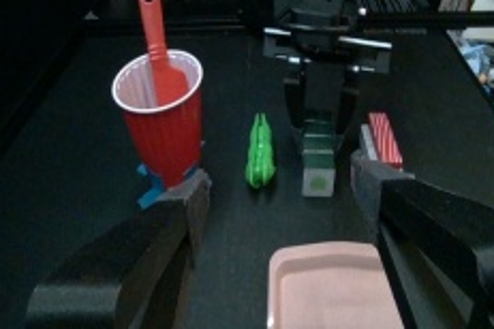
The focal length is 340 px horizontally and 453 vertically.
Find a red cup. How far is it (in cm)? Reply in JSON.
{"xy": [165, 137], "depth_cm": 38.1}
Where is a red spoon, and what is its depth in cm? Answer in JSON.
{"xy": [170, 82], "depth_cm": 43.5}
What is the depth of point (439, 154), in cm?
47.8
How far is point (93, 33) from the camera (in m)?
0.739
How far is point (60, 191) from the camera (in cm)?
44.8
